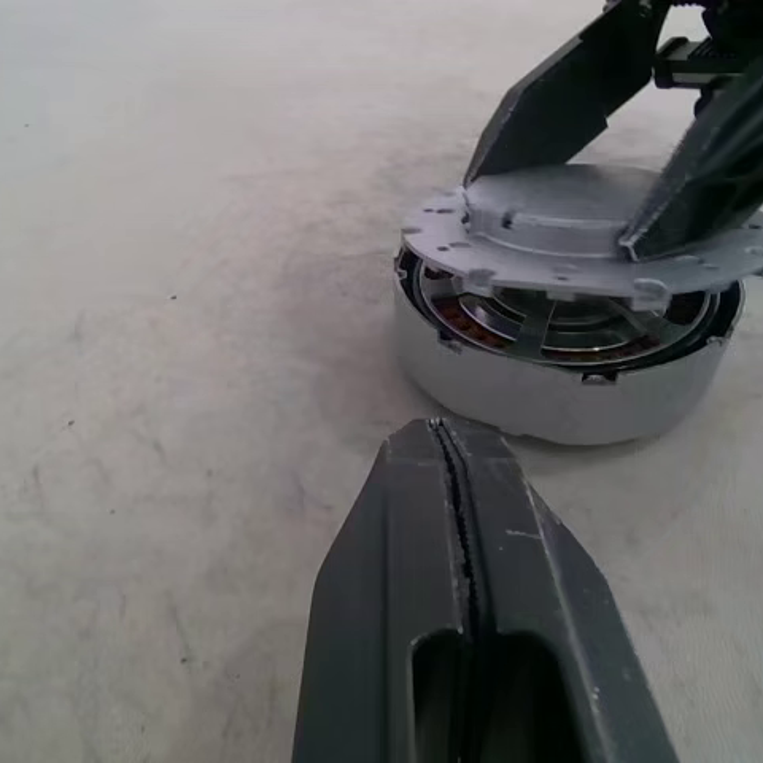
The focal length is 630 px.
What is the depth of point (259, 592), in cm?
11.7
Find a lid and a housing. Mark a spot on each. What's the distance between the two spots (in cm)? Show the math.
Lid: at (595, 239), depth ≈ 13.6 cm
Housing: at (555, 374), depth ≈ 12.5 cm
Gap across the image ≈ 3.2 cm
Depth gap = 13.6 − 12.5 = 1.1 cm
Distance = √(gap across the image² + depth gap²) = √(3.2² + 1.1²) = 3.4 cm
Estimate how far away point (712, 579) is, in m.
0.116
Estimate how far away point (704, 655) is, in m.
0.105
